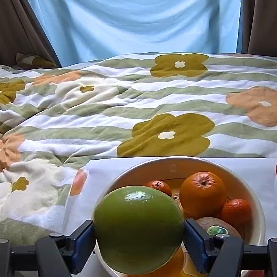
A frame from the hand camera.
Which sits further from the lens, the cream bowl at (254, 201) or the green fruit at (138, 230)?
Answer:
cream bowl
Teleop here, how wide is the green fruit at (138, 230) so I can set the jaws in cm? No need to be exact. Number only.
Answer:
5
